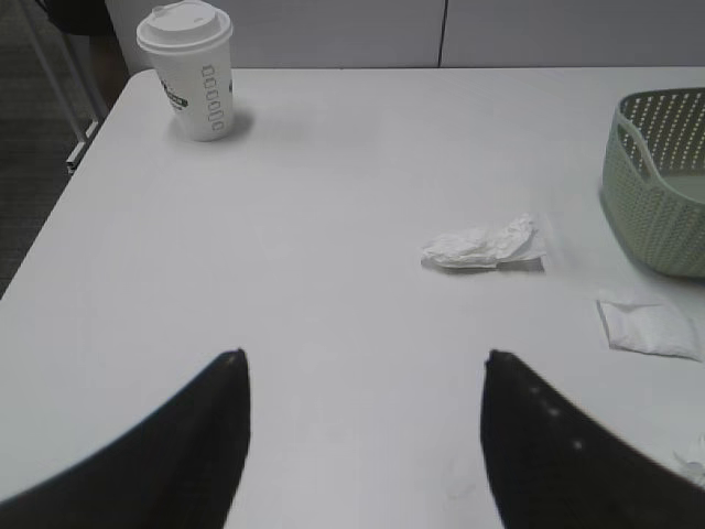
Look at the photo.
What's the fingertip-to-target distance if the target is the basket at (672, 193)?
36.1 cm, roughly.
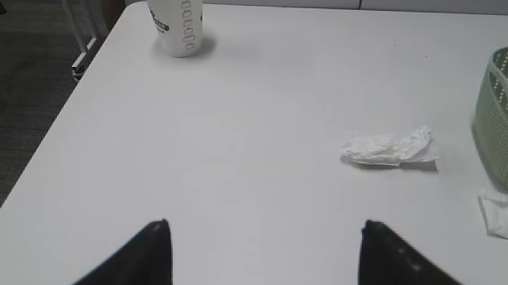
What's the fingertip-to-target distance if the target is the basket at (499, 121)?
39.2 cm, roughly.
